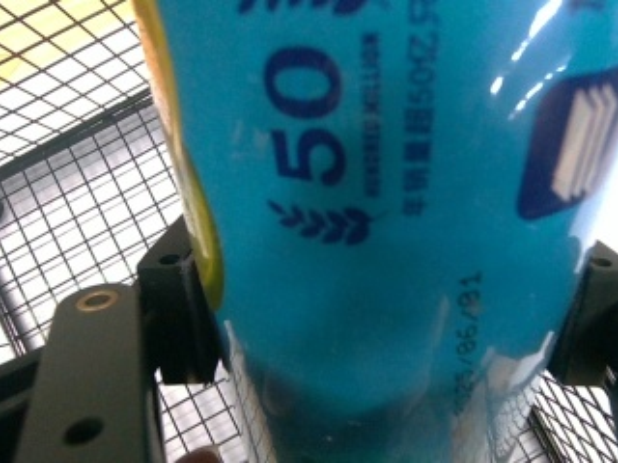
Input: Estimate the distance from the camera to the surface at (138, 226). Use a full sentence.
Output: By my estimate, the surface at (138, 226) is 22.0 cm from the camera.
Input: Under 10 cm from the camera, the surface at (126, 269)? Yes or no?
Output: No
Input: Which is farther out, the surface at (99, 298) or the surface at (31, 278)? Use a full sentence.
Output: As for the surface at (99, 298) and the surface at (31, 278), the farther away is the surface at (31, 278).
Input: Is it the case that the surface at (178, 298) is closer to the camera than the surface at (76, 193)? Yes or no?
Output: Yes
